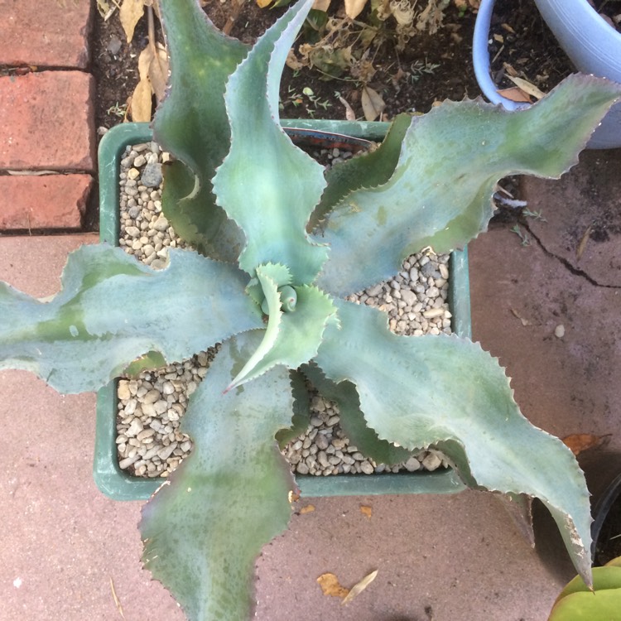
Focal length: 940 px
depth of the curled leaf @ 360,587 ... 97.4 centimetres
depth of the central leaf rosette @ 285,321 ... 65.1 centimetres
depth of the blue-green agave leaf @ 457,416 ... 65.6 centimetres
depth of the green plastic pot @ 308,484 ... 78.1 centimetres
